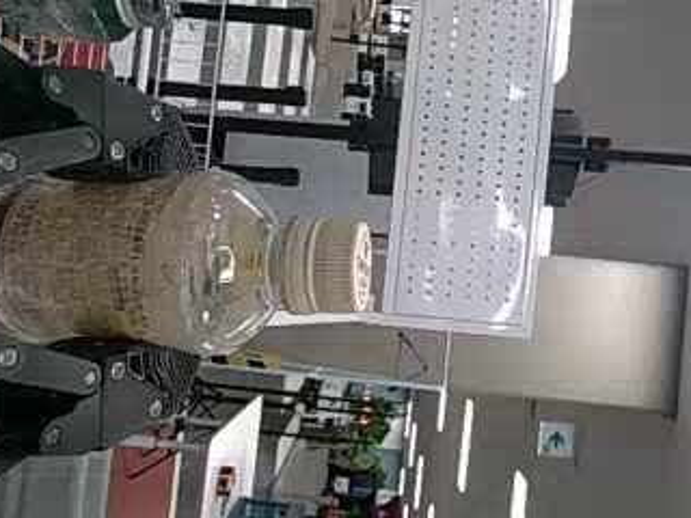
Q: What depth does the camera see the spot at pixel (540, 141) at?
A: 0.58 metres
Q: Checking: how far is the spot at pixel (232, 439) from my camera right now?
A: 1.56 metres
Q: the depth at the spot at pixel (689, 324)?
A: 2.07 metres
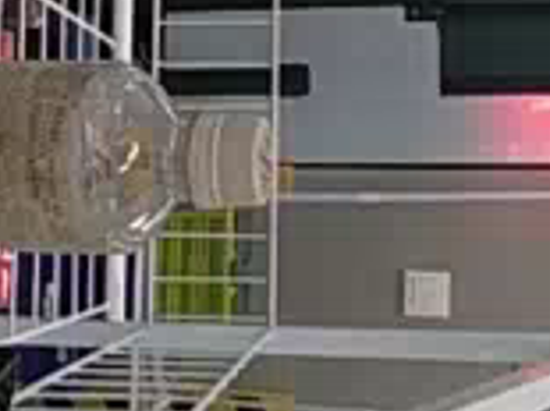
Q: What depth does the camera see the cream cap seen at (232, 161) at?
A: 0.24 metres
Q: Checking: how far is the spot at pixel (484, 239) from my camera right now?
A: 2.04 metres
Q: the depth at the spot at pixel (125, 217)?
A: 0.24 metres
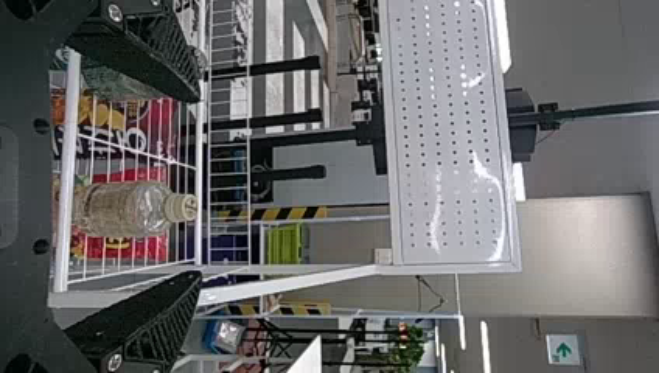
Q: What depth does the camera see the cream cap seen at (181, 207) at?
A: 0.36 metres
Q: Checking: how far is the spot at pixel (634, 173) from my camera right now?
A: 2.00 metres
Q: the depth at the spot at pixel (454, 213)?
A: 0.53 metres
